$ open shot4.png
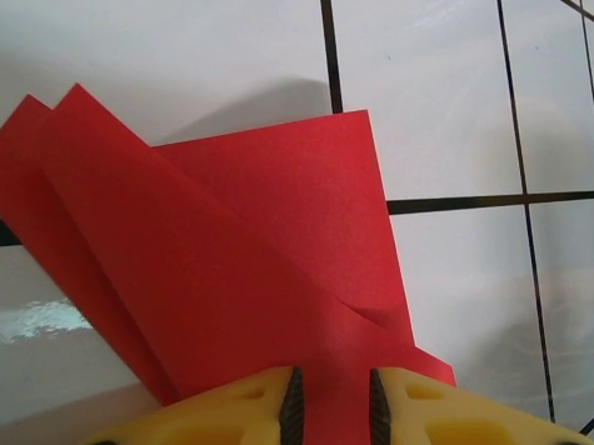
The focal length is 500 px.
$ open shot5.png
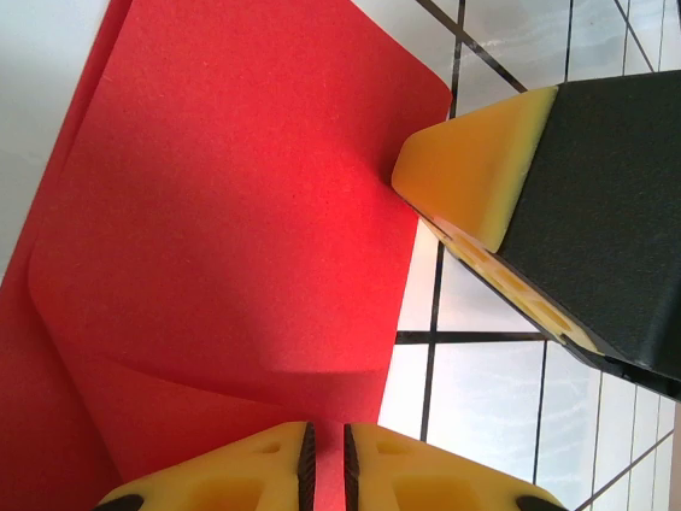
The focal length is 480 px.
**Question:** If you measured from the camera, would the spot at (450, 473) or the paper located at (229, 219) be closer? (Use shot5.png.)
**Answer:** the spot at (450, 473)

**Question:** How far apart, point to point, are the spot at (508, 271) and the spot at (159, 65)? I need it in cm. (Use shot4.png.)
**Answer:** about 13.6 cm

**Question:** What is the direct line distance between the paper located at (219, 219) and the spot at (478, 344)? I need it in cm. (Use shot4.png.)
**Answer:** about 10.4 cm

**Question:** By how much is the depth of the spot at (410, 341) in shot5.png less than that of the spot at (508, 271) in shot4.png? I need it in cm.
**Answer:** 2.8 cm

